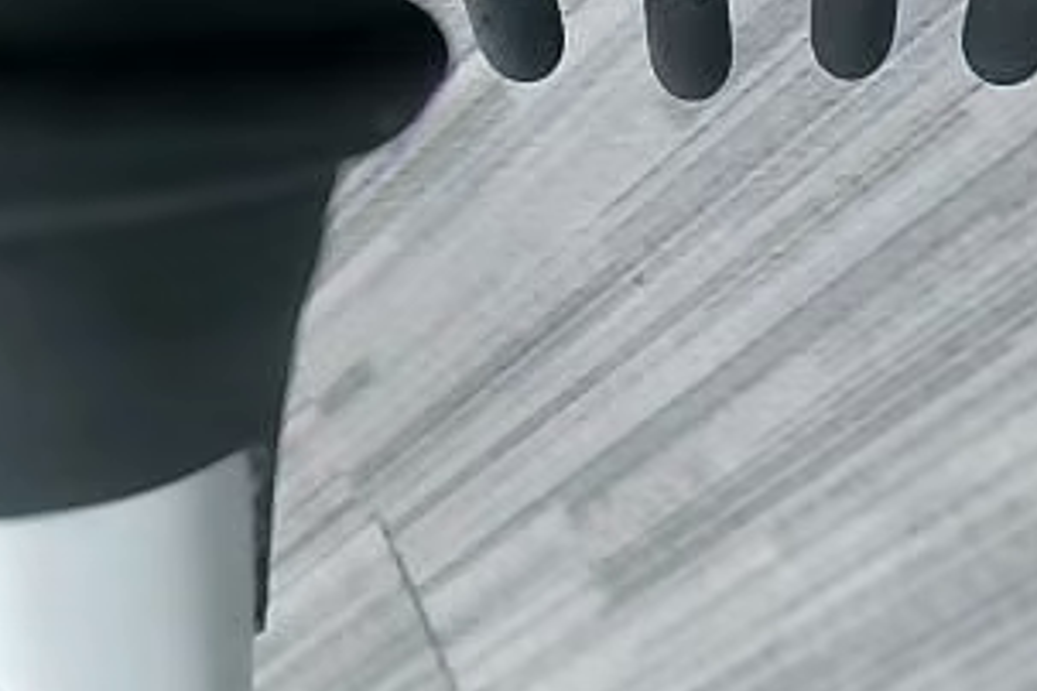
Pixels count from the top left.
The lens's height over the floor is 66.5 cm.
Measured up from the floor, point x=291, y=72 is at 61.7 cm.
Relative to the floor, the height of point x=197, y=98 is 62.2 cm.
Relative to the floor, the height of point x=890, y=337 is 0.0 cm.
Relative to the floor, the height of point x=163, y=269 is 61.7 cm.
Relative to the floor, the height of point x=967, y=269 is 0.0 cm.
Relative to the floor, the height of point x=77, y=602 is 60.5 cm.
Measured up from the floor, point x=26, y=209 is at 62.7 cm.
